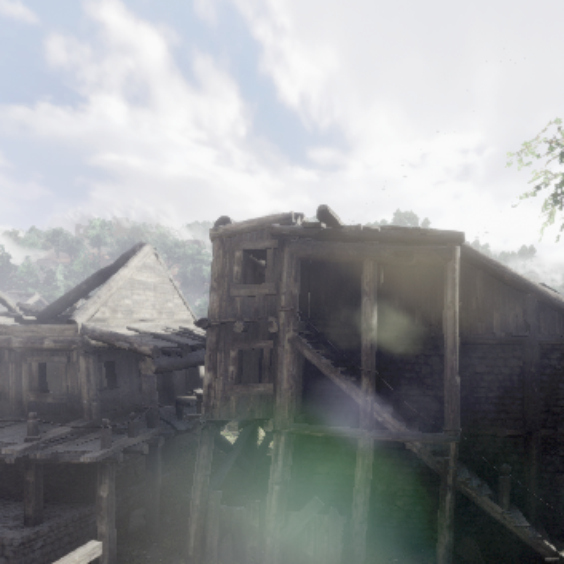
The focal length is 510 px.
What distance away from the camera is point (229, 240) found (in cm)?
1550

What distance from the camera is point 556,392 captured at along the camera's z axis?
14.2 metres

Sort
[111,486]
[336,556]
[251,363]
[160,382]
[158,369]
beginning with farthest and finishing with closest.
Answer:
[160,382] → [251,363] → [158,369] → [111,486] → [336,556]

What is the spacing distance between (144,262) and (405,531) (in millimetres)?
13809

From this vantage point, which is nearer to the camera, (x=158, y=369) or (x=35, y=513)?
(x=35, y=513)

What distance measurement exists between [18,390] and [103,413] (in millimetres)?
2596

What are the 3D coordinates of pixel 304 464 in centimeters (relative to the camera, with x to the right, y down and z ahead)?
(72, 586, 1580)

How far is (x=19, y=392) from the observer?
17.7m

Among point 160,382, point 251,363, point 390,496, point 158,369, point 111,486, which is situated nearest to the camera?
point 111,486

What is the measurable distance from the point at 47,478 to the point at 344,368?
10.4m

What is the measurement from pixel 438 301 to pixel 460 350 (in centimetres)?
171

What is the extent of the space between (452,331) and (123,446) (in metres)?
9.50

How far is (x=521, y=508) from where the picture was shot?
13.8 m

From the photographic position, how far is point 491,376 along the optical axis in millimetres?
14826

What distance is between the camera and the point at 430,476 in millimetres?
14699

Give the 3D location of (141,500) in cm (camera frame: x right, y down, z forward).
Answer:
(-473, 756, 1762)

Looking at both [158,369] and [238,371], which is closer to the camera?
[238,371]

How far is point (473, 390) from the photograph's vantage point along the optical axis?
14881 millimetres

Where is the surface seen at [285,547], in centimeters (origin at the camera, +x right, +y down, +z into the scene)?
(7, 742, 1350)

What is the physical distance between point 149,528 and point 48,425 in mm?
4383

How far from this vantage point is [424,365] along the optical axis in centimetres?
1538

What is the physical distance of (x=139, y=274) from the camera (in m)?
20.9

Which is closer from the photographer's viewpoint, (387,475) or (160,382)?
(387,475)
